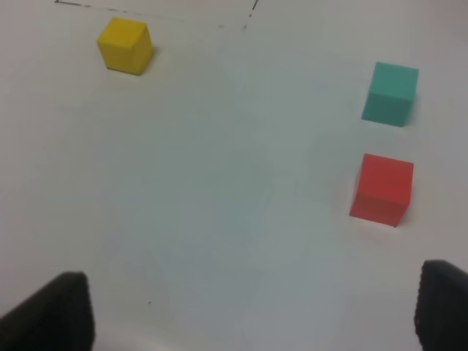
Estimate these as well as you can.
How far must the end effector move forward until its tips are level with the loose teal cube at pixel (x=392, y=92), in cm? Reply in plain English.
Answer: It's 30.5 cm.
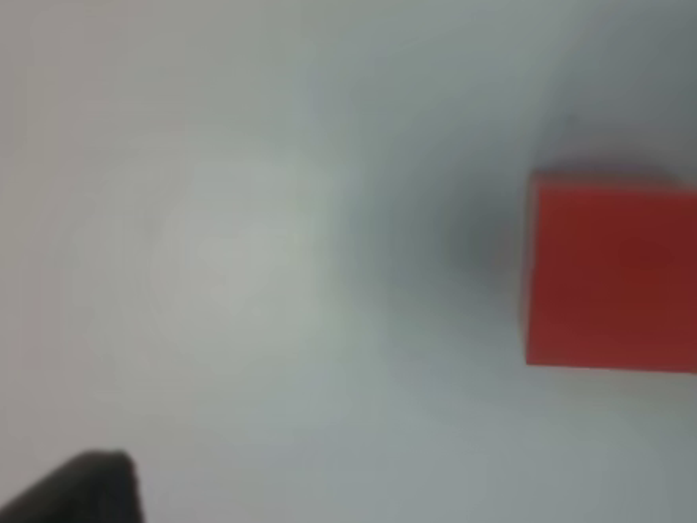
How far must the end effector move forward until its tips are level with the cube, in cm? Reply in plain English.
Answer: It's 8.4 cm.
